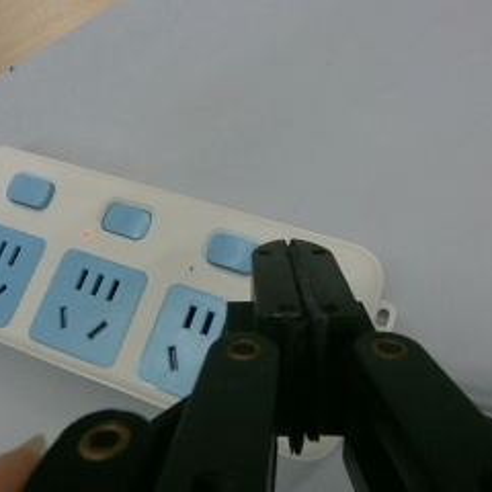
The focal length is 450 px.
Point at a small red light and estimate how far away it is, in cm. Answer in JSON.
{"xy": [87, 234], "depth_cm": 16.2}
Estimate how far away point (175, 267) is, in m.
0.154
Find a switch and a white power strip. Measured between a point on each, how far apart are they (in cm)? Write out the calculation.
Switch: at (228, 251), depth ≈ 15.2 cm
White power strip: at (128, 298), depth ≈ 15.2 cm
Gap across the image ≈ 3.8 cm
Depth gap = 15.2 - 15.2 = 0.0 cm
Straight-line distance = √(gap across the image² + depth gap²) = √(3.8² + 0.0²) = 3.8 cm
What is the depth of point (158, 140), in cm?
20.6
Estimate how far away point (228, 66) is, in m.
0.213
